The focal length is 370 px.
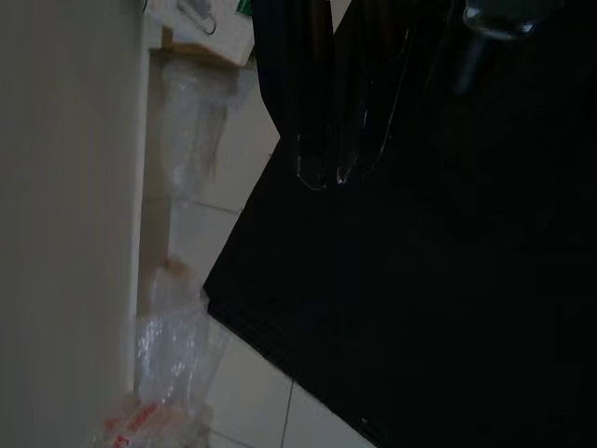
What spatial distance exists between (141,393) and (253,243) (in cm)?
40.6

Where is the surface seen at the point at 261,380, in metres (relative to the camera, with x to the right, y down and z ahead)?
(-0.076, 0.316, 0.787)

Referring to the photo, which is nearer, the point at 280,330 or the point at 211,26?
the point at 211,26

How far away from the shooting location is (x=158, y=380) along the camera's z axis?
30.54 inches

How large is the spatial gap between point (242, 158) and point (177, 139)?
13.0 centimetres

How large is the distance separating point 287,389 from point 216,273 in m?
0.28

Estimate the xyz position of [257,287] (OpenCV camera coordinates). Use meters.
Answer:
(-0.079, 0.112, 0.740)

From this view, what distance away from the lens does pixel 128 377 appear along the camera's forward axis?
0.77m

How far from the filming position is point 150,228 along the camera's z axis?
75.1 centimetres

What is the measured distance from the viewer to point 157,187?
0.74 m

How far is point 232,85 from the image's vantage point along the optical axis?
707 millimetres

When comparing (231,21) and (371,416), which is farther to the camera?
(371,416)

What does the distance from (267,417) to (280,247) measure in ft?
1.26

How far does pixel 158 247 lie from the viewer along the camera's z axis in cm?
77.2

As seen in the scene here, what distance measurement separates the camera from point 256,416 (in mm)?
808

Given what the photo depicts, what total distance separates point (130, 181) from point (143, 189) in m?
0.03

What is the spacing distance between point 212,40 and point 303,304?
1.588 ft

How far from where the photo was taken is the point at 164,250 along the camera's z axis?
2.571 ft

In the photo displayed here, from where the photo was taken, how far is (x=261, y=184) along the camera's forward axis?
2.311 ft

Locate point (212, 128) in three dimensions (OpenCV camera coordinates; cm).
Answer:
(-16.4, -20.0, 71.4)

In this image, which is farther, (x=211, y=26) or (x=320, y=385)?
(x=320, y=385)
